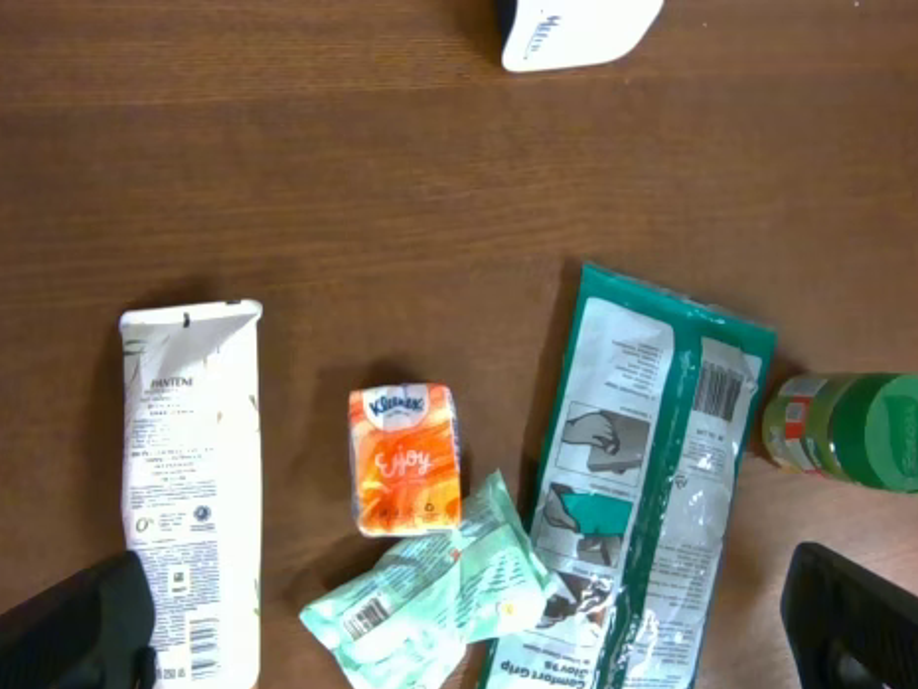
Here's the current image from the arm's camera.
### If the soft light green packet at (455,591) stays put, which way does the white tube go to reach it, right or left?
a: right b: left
a

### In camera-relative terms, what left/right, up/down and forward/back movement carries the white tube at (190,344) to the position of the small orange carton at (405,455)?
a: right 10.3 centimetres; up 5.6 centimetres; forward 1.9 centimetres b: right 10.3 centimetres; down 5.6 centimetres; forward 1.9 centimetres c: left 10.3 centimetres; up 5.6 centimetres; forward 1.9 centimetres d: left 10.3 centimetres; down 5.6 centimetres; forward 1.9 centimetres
b

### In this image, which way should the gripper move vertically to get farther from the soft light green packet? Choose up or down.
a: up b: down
a

